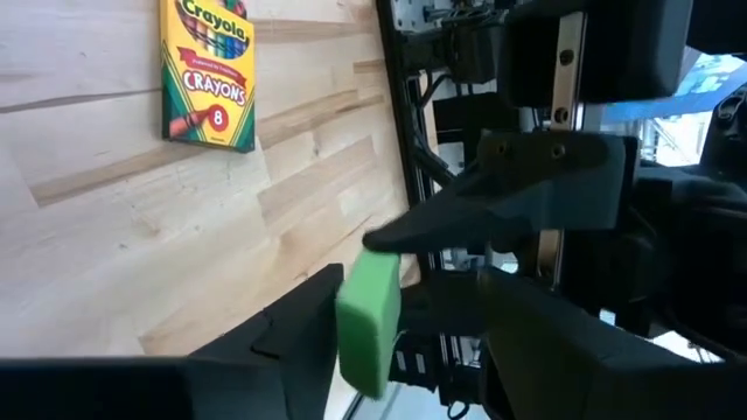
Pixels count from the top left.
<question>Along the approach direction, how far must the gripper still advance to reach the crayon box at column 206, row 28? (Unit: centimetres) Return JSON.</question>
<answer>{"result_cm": 17.6}</answer>
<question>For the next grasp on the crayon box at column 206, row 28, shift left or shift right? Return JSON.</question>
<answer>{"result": "left"}</answer>
